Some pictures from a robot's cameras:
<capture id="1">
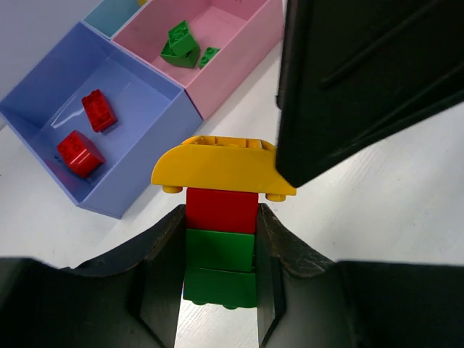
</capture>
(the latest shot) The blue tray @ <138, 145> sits three hundred two millimetres from the camera.
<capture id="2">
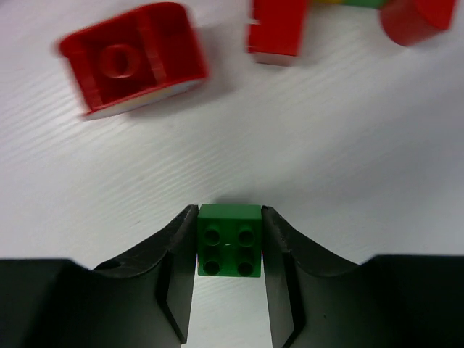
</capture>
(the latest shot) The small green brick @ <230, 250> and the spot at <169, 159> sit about sixty-three millimetres from each other.
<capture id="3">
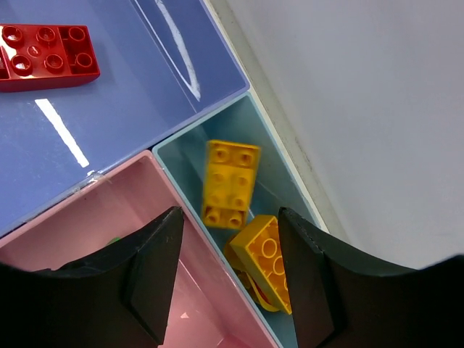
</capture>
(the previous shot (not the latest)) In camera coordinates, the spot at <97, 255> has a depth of one hundred eighty millimetres.
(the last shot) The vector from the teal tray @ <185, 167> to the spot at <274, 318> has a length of one hundred thirty-six millimetres.
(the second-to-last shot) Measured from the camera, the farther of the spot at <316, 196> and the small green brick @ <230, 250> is the spot at <316, 196>.
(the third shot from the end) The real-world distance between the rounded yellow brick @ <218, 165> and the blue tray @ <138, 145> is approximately two hundred eight millimetres.
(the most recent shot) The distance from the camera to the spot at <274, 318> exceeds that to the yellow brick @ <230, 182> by forty-two millimetres.
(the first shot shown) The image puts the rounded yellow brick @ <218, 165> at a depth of one hundred eighteen millimetres.
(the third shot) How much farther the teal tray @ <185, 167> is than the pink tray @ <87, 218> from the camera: thirty-nine millimetres.
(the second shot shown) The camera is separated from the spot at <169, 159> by one hundred sixty-four millimetres.
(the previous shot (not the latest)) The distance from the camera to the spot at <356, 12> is one hundred forty-one millimetres.
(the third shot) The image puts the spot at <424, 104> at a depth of two hundred thirteen millimetres.
